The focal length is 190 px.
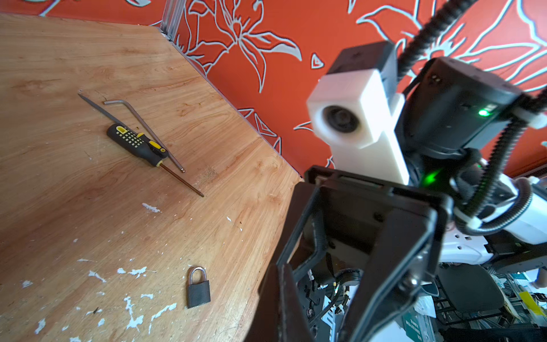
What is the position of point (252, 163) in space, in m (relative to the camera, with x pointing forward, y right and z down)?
(0.537, -0.072, -0.004)

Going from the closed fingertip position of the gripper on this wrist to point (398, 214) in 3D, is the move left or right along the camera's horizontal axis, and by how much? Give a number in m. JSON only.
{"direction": "right", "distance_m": 0.069}

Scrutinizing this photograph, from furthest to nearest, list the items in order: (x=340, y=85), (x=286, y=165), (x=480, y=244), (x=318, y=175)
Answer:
(x=286, y=165) > (x=480, y=244) > (x=318, y=175) > (x=340, y=85)

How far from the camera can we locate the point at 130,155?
34.5 cm

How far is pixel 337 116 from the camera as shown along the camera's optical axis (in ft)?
0.327

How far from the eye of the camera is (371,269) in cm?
9.7

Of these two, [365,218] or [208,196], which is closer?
[365,218]

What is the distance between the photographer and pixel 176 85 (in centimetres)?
51.3

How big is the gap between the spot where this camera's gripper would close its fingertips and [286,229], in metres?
0.039

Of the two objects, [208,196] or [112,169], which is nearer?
[112,169]

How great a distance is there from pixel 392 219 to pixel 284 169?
1.666ft

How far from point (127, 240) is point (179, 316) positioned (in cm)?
12.7

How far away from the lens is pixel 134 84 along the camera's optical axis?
1.412ft

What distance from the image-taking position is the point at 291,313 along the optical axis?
65 mm

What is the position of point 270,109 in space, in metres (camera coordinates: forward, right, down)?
(0.668, -0.026, -0.178)

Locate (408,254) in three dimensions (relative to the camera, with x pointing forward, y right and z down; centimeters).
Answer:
(9.5, 6.5, 4.2)

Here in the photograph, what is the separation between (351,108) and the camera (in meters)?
0.087

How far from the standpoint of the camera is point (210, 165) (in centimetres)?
44.5

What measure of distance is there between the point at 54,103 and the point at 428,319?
113.7 cm

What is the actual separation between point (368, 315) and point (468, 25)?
0.593 metres

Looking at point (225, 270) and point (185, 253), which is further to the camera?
point (225, 270)

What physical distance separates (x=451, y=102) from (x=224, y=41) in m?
0.652

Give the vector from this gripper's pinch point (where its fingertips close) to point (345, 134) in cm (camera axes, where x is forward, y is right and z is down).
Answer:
(0.9, 3.7, -6.6)

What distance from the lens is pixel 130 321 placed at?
0.240m

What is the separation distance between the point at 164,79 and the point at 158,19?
10.30 inches

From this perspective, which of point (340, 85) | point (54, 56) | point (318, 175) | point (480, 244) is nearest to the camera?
point (340, 85)

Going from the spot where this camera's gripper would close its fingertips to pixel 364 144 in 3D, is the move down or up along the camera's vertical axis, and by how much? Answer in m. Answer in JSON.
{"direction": "up", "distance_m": 0.061}
